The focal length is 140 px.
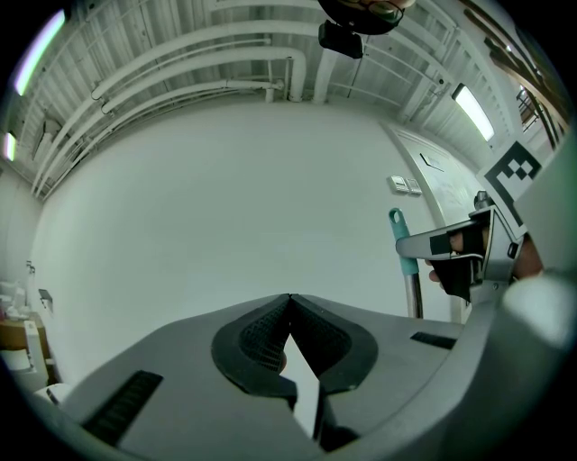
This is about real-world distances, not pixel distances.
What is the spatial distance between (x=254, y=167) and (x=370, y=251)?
0.51m

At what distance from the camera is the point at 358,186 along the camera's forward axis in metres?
0.50

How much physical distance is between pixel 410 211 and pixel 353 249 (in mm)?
387

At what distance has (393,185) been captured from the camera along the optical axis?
530mm

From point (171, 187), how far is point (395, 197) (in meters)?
0.94

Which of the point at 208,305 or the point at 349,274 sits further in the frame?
the point at 349,274

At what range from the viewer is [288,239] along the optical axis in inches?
15.30

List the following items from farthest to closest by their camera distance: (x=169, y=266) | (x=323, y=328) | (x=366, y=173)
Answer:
1. (x=366, y=173)
2. (x=169, y=266)
3. (x=323, y=328)

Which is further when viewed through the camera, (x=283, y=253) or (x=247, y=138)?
(x=247, y=138)

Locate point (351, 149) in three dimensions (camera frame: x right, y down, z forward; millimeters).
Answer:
(316, -403, 598)

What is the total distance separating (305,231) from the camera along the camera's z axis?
0.40 meters

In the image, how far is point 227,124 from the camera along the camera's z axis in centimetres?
60.9

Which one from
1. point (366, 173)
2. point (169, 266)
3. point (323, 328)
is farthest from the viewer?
point (366, 173)

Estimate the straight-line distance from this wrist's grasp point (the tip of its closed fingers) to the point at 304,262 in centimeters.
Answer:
26.3

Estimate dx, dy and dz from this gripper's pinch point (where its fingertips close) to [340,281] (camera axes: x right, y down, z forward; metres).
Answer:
(0.137, 0.095, 0.245)

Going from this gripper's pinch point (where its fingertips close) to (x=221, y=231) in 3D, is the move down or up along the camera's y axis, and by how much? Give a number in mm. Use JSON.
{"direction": "up", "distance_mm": 44}

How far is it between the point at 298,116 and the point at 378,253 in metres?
0.84

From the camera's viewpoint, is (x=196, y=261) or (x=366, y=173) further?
(x=366, y=173)

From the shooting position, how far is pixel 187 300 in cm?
29.8

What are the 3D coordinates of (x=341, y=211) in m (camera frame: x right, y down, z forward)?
(0.179, -0.059, 0.444)

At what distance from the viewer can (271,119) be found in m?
0.65

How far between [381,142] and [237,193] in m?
0.91

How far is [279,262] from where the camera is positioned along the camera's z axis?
0.36 m

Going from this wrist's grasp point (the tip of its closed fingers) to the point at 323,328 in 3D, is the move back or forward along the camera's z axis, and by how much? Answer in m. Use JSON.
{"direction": "back", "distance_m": 0.042}

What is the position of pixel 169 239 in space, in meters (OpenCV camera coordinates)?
(-0.379, 0.037, 0.356)

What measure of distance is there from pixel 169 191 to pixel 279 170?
0.44 meters

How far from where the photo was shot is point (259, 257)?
0.36 meters
